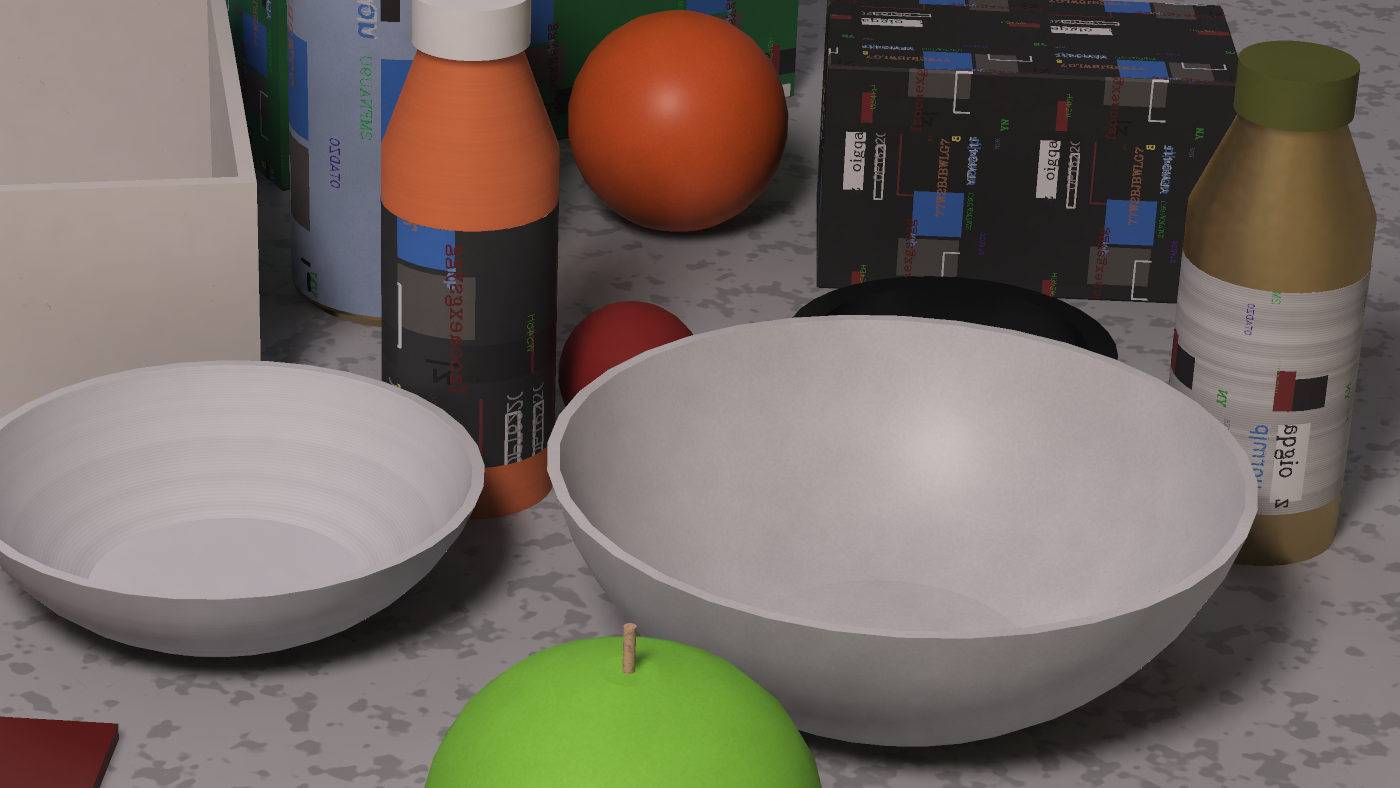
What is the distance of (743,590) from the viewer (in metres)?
0.86

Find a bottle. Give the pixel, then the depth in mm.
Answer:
[474, 241], 870 mm

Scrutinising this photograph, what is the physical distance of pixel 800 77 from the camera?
3.968 feet

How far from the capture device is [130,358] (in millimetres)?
929

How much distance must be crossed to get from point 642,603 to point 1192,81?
31.6 centimetres

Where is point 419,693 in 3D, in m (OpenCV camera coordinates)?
(-0.067, 0.071, 0.824)

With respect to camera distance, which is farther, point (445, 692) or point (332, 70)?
point (332, 70)

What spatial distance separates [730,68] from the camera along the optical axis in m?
1.05

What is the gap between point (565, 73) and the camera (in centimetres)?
113.8

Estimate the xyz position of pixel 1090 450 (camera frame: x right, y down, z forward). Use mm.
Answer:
(99, 14, 876)

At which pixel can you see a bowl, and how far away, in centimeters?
(229, 502), 89.4 centimeters

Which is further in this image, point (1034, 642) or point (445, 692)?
point (445, 692)

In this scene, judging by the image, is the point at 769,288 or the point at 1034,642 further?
the point at 769,288

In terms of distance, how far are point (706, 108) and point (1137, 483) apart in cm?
23.3

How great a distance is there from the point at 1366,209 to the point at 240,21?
1.302 ft

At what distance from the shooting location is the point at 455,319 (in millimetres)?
879

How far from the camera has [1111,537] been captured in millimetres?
862

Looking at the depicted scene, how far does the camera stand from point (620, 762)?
66.6 cm

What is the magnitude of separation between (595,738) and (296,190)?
37.3cm
